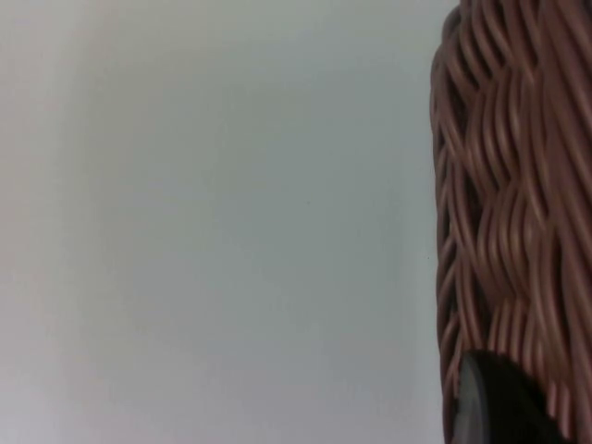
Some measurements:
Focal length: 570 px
- I'd like the distance from the camera to the point at (x=265, y=90). Round it. Tell me briefly.
- About 42 centimetres.
- Which is nearer to us in this shot, the point at (x=191, y=302) or the point at (x=389, y=139)? Tell me briefly.
- Going with the point at (x=191, y=302).
- What distance separates the point at (x=383, y=180) from the point at (x=114, y=108)? Round it. Tell me briefly.
- roughly 20 centimetres
- Any idea how far the point at (x=191, y=302) is from the point at (x=265, y=90)? Round it. Tell me briefly.
- About 16 centimetres.
